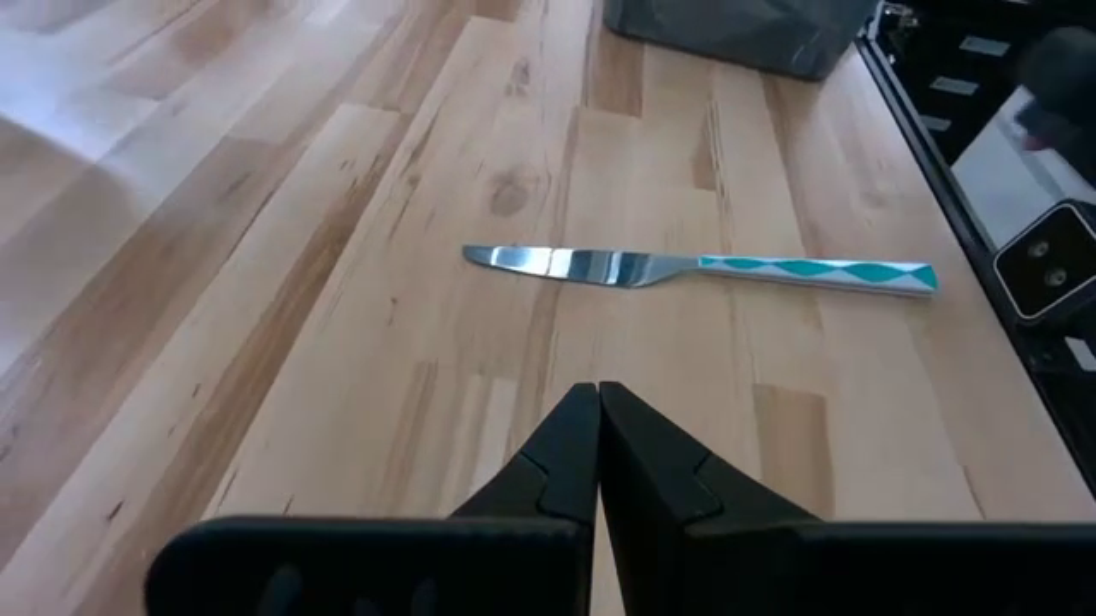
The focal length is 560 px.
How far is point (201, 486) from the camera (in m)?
0.175
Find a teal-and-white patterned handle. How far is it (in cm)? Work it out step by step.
Location: (884, 276)
Edge pixels: (699, 270), (935, 279)
Apparent span = sqrt((935 - 699)**2 + (279 - 270)**2) = 236 px
True span ~ 11.8 cm
Depth = focal length * true span / apparent span = 560 * 11.8 / 236 = 28.0 cm
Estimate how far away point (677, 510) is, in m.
0.061
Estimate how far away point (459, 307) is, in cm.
23.6
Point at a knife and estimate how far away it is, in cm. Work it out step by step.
Location: (629, 271)
Edge pixels: (472, 262), (938, 282)
Apparent span = sqrt((938 - 472)**2 + (282 - 262)**2) = 466 px
True span ~ 22.6 cm
Depth = focal length * true span / apparent span = 560 * 22.6 / 466 = 27.2 cm
